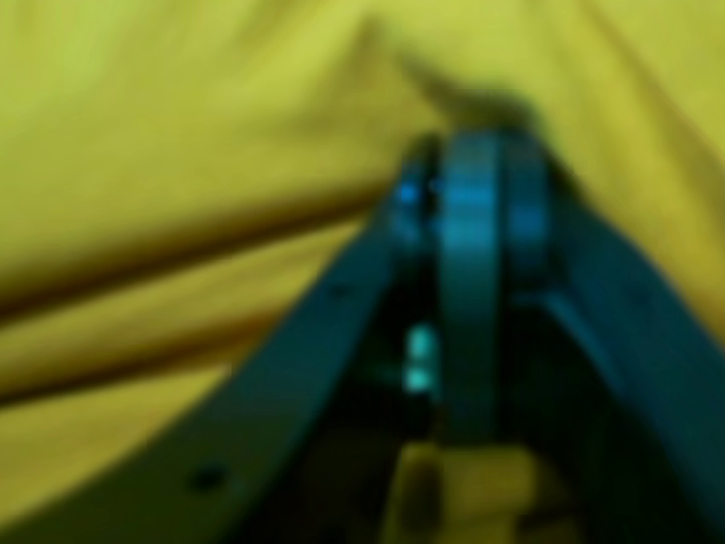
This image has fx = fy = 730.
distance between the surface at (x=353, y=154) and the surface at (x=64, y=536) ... 7.9 cm
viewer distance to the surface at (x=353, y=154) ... 12.3 cm
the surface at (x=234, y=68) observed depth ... 13.3 cm
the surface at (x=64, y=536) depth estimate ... 5.7 cm
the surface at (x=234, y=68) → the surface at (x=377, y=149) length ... 3.1 cm
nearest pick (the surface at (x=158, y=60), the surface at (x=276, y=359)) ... The surface at (x=276, y=359)
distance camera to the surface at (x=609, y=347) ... 7.3 cm
